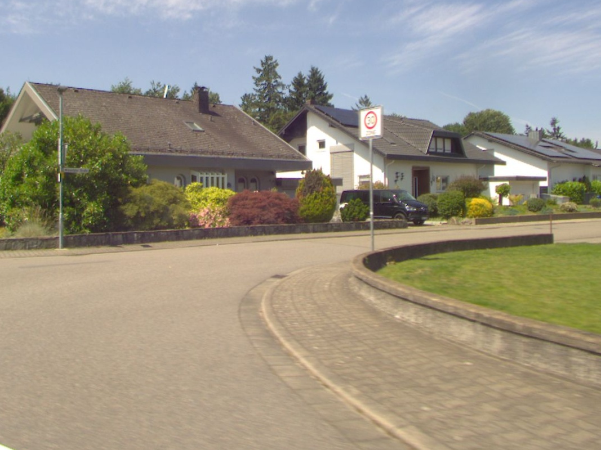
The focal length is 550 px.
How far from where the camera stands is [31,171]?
19.7m

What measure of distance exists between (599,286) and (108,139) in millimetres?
16352

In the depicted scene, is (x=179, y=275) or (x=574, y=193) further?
(x=574, y=193)

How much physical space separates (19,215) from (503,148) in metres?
46.7

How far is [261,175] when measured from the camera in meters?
32.7

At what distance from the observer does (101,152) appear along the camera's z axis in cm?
1993

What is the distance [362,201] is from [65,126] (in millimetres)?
15190

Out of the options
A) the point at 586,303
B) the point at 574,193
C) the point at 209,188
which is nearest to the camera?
the point at 586,303

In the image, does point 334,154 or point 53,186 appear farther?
point 334,154

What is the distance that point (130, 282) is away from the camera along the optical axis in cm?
1003

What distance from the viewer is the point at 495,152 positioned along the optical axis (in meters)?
55.6

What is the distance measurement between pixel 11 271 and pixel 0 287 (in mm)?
2061

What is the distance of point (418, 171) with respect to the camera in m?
42.8

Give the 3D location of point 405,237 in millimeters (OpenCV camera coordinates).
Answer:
(4062, 463, 22612)

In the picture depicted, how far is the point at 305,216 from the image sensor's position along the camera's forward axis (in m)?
26.0

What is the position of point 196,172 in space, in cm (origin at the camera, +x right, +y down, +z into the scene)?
(-510, -246, 2648)

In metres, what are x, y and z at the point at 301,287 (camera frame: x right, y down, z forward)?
(-0.01, 1.00, 9.39)

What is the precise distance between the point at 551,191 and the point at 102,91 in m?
40.6

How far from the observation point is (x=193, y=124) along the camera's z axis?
3016cm

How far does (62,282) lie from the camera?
9783 mm

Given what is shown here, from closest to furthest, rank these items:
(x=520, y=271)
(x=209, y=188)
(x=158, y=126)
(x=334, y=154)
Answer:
1. (x=520, y=271)
2. (x=209, y=188)
3. (x=158, y=126)
4. (x=334, y=154)

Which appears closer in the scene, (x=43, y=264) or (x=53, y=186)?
(x=43, y=264)

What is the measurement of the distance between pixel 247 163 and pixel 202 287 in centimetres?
1933
